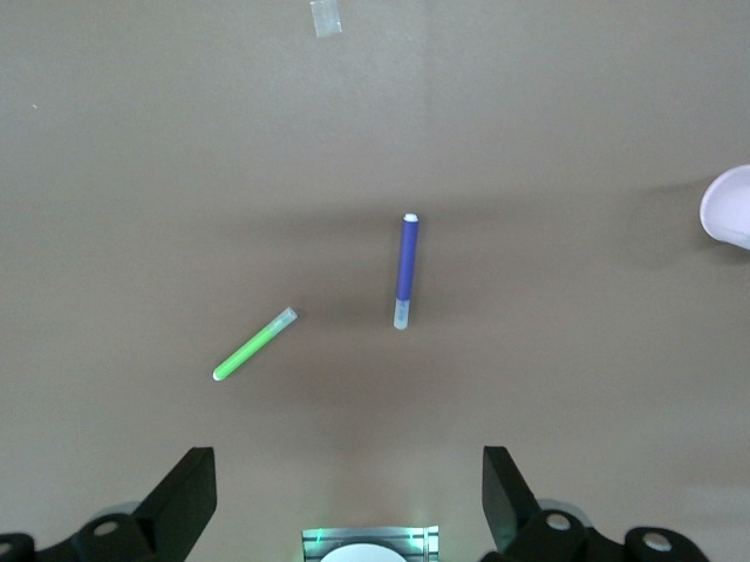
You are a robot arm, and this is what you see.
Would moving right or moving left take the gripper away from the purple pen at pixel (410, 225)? left
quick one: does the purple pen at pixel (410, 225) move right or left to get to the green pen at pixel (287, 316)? left
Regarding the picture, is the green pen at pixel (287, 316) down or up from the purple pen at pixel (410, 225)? down
